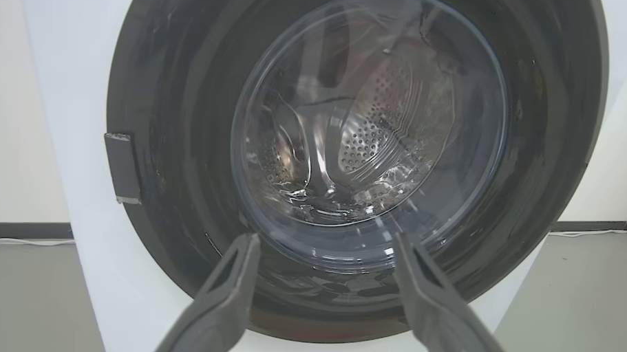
How far into the scene is the door @ (367, 129), counting from the camera in millimetres? 375mm
What's the camera depth reading for pixel (349, 133) in millimetres? 373mm
farther from camera: pixel (574, 236) or pixel (474, 29)? pixel (574, 236)
